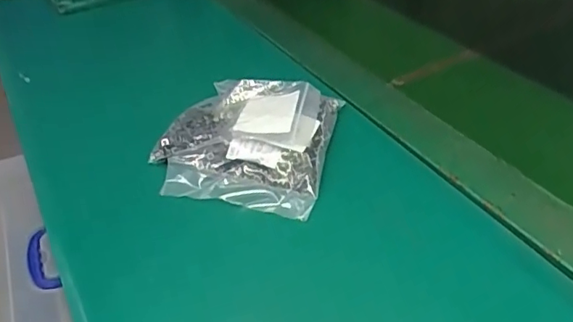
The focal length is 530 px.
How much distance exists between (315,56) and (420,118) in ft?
2.258

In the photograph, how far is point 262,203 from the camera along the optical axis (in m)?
0.436

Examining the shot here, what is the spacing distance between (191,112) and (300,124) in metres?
0.110

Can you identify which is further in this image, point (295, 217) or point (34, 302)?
point (34, 302)

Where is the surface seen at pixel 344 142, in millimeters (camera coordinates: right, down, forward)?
(54, -17, 488)

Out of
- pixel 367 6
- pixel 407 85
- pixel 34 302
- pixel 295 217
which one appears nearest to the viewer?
pixel 295 217

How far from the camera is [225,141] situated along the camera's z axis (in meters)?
0.455

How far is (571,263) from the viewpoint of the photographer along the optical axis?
0.366m

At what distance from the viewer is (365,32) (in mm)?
1104

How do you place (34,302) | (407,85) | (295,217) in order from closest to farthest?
(295,217)
(407,85)
(34,302)

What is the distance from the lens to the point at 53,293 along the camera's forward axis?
2.769 ft

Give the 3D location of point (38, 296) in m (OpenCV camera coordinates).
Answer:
(-0.393, 0.215, 0.857)

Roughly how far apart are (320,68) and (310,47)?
0.054 meters

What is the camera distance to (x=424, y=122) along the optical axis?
0.499 m

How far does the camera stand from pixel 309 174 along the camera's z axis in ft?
1.462

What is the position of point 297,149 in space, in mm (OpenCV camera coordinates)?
(10, -10, 453)

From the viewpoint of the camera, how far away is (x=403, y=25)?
1.118 meters

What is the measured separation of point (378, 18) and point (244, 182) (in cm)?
74.1

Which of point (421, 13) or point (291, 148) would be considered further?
point (421, 13)

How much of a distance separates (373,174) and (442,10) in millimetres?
815

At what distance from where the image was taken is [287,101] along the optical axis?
1.586ft

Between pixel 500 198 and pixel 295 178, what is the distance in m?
0.165
